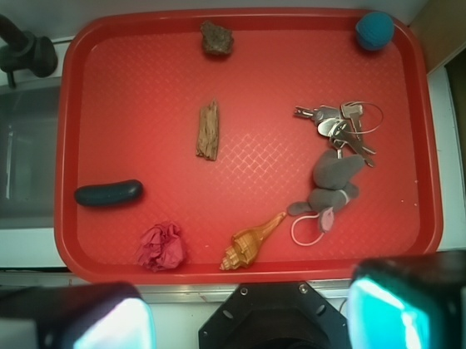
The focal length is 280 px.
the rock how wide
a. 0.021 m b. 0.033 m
b
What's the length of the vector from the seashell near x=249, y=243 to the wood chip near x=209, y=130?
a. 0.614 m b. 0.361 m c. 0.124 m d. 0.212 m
c
